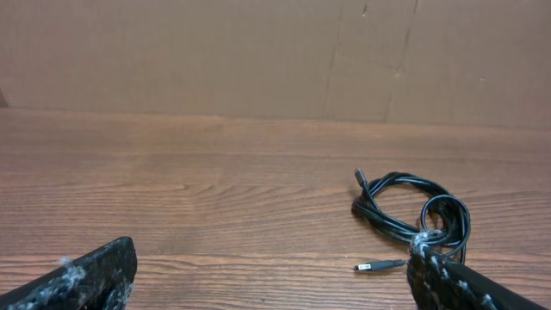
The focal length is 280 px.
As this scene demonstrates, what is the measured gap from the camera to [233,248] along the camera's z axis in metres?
0.303

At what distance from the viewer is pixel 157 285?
0.852 ft

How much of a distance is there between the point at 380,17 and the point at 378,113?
7.76 inches

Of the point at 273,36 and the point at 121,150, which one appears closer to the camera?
the point at 121,150

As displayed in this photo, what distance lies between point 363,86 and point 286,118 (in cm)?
17.9

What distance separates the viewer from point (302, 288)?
0.878 ft

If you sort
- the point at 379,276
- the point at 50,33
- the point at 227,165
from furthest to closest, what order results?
1. the point at 50,33
2. the point at 227,165
3. the point at 379,276

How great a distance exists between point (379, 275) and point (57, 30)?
2.158 ft

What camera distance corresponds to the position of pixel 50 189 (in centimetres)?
36.6

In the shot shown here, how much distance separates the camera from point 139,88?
1.873 feet

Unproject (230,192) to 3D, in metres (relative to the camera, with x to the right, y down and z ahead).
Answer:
(-0.063, 0.050, 0.385)

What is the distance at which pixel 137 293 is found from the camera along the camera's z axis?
0.251m

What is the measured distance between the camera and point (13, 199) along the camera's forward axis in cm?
34.4

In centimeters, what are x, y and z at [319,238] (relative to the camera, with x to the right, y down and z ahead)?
(5.0, 9.5, 32.3)

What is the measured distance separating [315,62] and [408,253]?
40.0 centimetres

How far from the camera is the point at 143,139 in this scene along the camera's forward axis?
49.7cm

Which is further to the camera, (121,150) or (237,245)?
(121,150)

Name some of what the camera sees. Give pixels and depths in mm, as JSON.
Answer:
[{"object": "plain cardboard wall", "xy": [215, 52], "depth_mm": 546}]
